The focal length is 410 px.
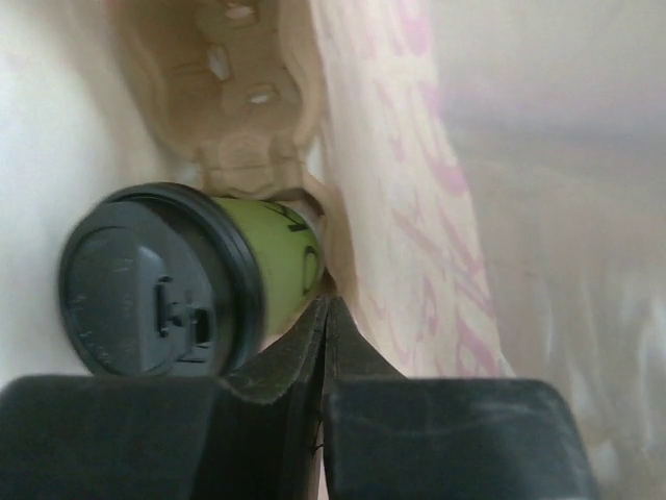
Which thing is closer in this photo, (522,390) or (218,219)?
(522,390)

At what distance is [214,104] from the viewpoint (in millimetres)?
213

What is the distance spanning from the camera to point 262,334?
158 mm

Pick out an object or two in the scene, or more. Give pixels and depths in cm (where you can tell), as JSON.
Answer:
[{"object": "pulp carrier", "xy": [246, 104]}, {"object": "takeout coffee", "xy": [178, 282], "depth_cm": 13.9}]

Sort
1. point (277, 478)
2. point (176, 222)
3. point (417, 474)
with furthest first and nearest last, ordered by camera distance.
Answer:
point (176, 222), point (277, 478), point (417, 474)

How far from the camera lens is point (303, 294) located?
187 mm

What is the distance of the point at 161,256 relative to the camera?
0.14 meters

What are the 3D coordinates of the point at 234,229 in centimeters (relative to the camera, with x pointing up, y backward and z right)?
(0.7, -15.0, -3.9)

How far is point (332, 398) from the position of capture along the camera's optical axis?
34mm

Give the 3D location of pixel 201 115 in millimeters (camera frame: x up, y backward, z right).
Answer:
(69, -212, -73)

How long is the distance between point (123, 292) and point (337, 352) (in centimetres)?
9.8

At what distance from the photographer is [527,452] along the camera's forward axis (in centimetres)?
3.0

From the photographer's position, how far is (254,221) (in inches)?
6.44

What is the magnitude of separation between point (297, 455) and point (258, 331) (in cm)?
9.5

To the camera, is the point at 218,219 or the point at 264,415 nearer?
the point at 264,415

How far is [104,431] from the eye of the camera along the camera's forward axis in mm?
31

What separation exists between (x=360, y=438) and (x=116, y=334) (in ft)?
0.48

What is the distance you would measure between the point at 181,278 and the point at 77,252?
4.6 cm
